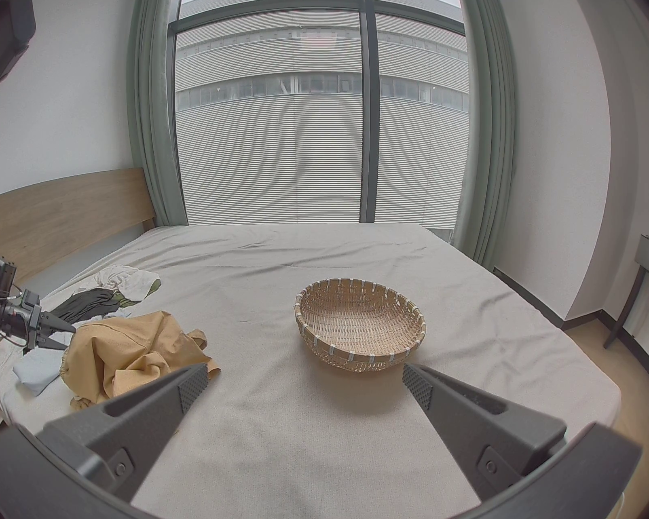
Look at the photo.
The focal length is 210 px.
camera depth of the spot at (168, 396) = 2in.
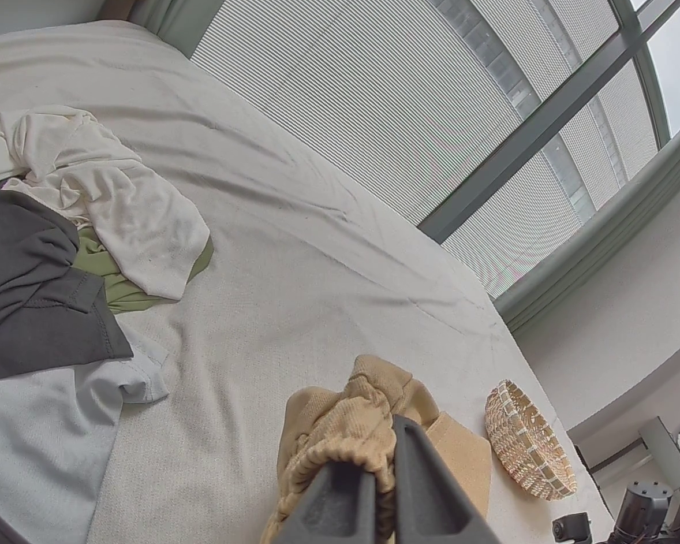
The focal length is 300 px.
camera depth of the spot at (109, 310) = 9in.
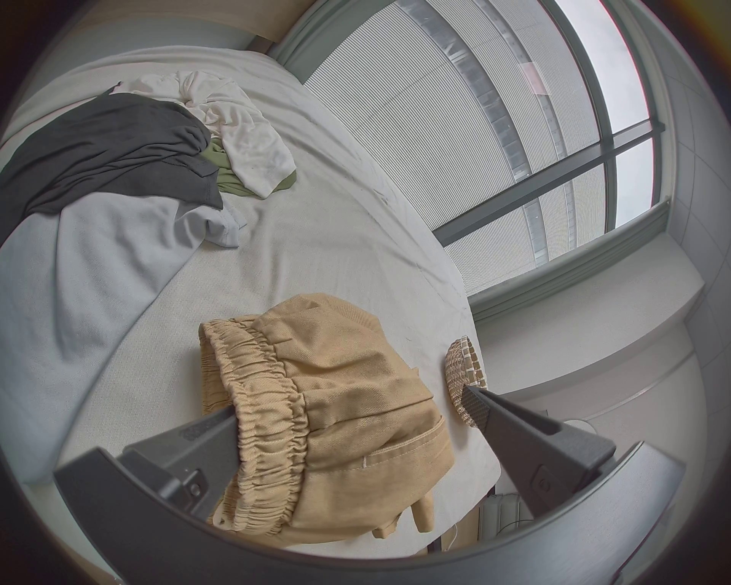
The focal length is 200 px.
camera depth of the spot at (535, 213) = 42in.
